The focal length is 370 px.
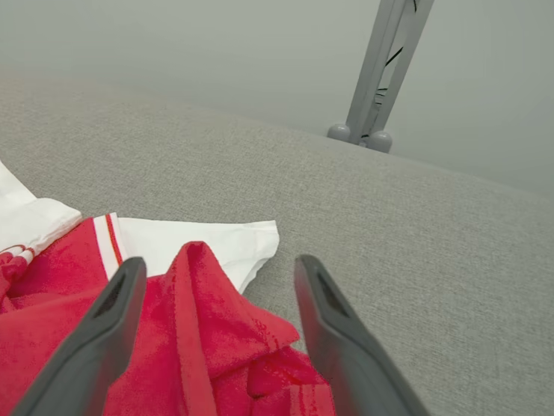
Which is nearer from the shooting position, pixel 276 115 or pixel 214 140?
pixel 214 140

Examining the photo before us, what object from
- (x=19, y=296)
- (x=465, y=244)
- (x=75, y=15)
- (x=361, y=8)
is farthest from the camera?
(x=75, y=15)

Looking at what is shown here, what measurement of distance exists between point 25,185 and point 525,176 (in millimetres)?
732

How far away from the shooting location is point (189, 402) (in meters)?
0.12

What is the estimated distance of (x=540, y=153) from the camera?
2.128 feet

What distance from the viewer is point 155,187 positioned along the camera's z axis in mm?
303

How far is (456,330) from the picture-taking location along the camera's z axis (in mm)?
244

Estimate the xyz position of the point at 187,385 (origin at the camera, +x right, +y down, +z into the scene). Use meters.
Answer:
(-0.031, 0.062, 0.122)

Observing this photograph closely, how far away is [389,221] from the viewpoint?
0.32m

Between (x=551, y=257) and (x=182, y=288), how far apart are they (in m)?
0.31

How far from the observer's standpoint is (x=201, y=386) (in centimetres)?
12.2

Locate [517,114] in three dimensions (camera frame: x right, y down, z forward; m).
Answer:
(0.359, -0.139, 0.625)

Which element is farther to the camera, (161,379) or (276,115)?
(276,115)

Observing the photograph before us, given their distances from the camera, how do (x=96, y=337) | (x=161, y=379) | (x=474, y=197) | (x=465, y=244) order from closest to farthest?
(x=96, y=337) → (x=161, y=379) → (x=465, y=244) → (x=474, y=197)

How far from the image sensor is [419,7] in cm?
57.4

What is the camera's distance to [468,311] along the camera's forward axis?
0.26 meters

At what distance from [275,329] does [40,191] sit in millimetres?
241

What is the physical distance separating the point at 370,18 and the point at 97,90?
1.345 feet

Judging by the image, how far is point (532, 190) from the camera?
68.7cm

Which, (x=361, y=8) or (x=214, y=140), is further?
(x=361, y=8)

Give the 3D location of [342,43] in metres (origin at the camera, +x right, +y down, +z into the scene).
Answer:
(0.098, -0.257, 0.622)

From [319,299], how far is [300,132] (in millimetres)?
362

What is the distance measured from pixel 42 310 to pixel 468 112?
2.189 feet
